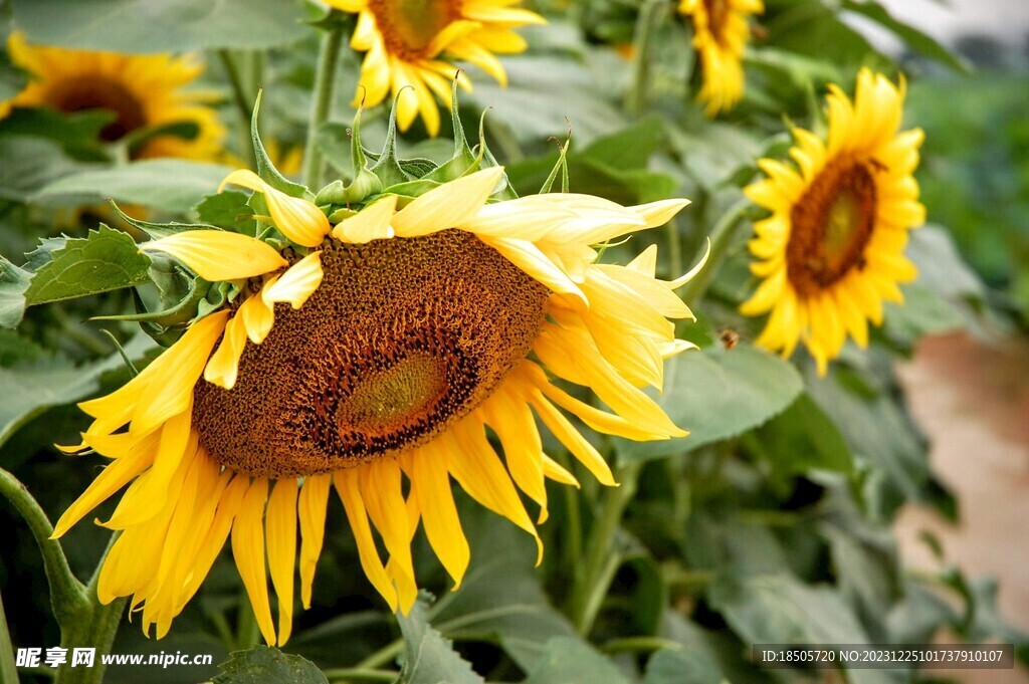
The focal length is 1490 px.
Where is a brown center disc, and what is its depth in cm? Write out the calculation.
Location: (373, 356)
Edge pixels: (209, 449), (524, 272)
Size in the image = √((524 - 209)² + (449 - 272)²) = 361 px
Physical size ≈ 13.0 cm
Depth = focal length × physical size / size in the image = 1490 × 13.0 / 361 = 53.7 cm
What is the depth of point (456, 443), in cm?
58.1
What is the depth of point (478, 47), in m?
0.693
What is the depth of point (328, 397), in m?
0.541
